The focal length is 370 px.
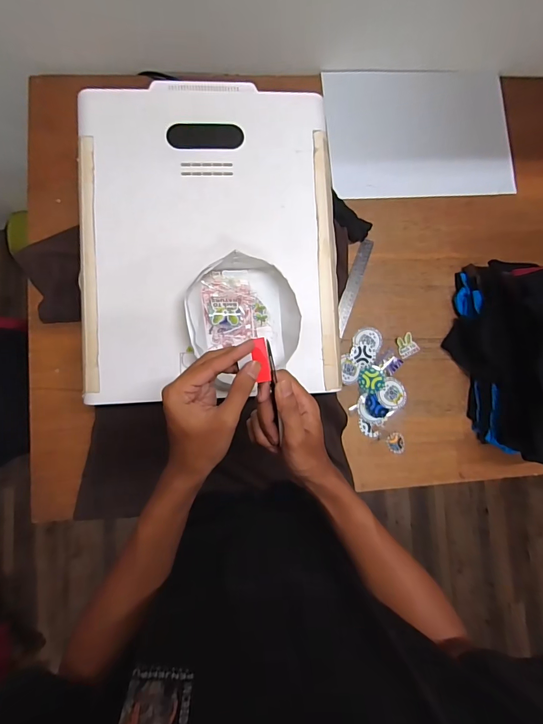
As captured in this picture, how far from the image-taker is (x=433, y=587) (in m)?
0.40

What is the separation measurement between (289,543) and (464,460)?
1.666ft

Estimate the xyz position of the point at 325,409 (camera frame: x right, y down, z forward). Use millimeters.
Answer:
(98, 88, 685)

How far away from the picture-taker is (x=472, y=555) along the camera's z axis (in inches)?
62.39

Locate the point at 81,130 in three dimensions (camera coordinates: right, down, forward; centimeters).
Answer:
(-30.6, -37.3, 58.4)

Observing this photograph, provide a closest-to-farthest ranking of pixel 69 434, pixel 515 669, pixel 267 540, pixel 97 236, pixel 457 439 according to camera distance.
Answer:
pixel 515 669, pixel 267 540, pixel 97 236, pixel 69 434, pixel 457 439

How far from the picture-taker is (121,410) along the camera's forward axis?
650 mm

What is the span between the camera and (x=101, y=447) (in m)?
0.66

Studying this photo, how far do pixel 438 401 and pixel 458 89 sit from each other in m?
0.72

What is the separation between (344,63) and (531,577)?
1998mm

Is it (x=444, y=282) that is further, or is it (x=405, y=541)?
(x=405, y=541)

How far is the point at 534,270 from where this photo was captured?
67.0cm

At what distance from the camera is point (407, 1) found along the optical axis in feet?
2.52

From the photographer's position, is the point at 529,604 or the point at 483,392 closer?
the point at 483,392

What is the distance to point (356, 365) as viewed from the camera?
763mm

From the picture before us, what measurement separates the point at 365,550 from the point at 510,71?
3.491ft

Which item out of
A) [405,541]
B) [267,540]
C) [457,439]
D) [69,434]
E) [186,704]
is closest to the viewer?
[186,704]

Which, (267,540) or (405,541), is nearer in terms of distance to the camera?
(267,540)

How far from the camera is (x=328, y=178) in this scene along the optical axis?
62.0 centimetres

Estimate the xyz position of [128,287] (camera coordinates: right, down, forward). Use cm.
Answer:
(-22.5, -11.7, 57.1)

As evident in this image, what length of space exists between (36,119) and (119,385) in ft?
1.99

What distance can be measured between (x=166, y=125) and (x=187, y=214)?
0.15 m

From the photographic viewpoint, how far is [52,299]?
0.70 m
